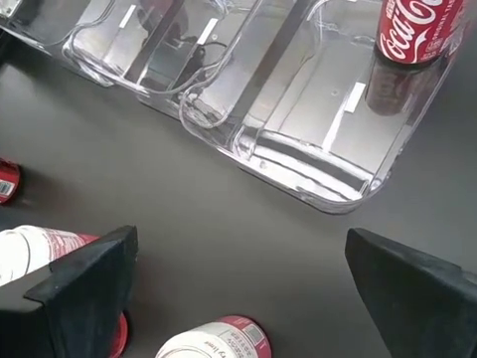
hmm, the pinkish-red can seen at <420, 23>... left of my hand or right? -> Right.
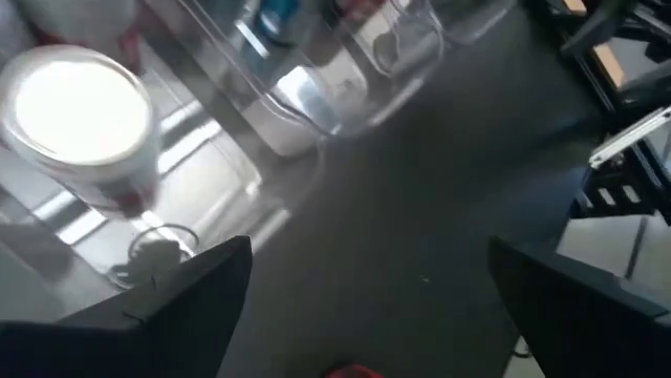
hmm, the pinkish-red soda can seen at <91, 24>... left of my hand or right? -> Left.
